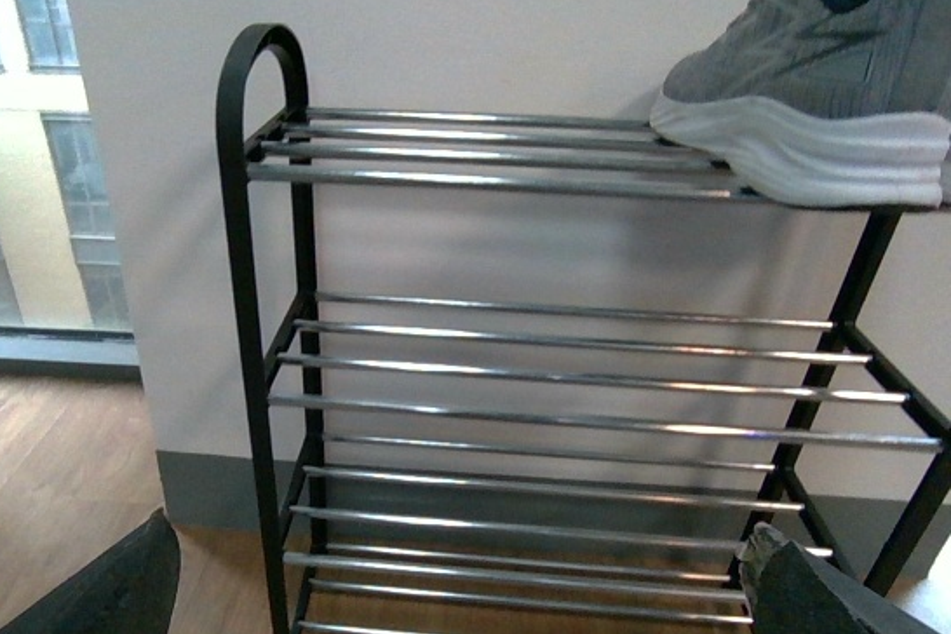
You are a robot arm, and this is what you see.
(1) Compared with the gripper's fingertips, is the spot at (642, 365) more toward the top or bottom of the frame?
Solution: top
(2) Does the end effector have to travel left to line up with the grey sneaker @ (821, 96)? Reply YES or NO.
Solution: NO
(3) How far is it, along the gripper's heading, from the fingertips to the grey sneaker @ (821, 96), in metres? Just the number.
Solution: 0.257
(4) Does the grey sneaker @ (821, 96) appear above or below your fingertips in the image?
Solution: above
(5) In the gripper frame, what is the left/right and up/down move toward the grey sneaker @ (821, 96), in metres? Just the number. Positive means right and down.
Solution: (0.184, -0.031)
